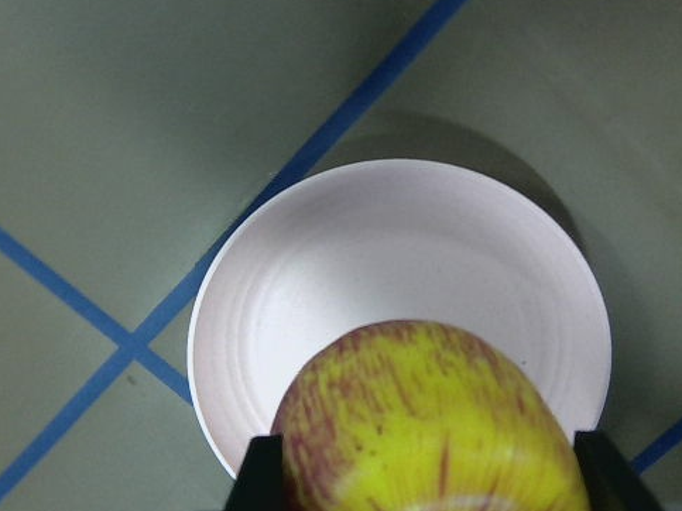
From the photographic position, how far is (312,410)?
0.466 feet

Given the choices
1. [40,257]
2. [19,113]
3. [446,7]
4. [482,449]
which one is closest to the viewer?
[482,449]

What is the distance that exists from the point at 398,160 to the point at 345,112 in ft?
0.128

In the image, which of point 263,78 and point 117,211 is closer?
point 263,78

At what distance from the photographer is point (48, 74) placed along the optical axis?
1.016 feet

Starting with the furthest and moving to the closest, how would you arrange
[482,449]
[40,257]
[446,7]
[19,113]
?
1. [40,257]
2. [19,113]
3. [446,7]
4. [482,449]

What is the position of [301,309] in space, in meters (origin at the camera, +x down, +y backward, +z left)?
(0.027, -0.333, 0.020)

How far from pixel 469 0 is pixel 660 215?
14.0 centimetres

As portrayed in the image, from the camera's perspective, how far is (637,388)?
34.0 centimetres

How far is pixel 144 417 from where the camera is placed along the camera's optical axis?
14.13 inches

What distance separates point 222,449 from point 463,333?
218 millimetres

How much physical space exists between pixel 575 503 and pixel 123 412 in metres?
0.282

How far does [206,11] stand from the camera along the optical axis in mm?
298

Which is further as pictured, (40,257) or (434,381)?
(40,257)

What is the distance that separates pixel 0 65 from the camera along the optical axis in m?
0.310

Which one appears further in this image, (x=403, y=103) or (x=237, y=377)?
(x=237, y=377)

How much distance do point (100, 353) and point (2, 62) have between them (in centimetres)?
15.0

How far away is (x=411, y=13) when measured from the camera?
29.3cm

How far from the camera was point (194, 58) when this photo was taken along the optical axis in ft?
0.997

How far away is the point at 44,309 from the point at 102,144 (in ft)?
0.304

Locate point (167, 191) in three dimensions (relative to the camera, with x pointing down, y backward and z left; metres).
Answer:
(-0.032, -0.323, 0.085)

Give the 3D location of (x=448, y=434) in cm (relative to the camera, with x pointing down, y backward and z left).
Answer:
(3.5, -12.7, -2.1)

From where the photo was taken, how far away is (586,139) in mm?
304
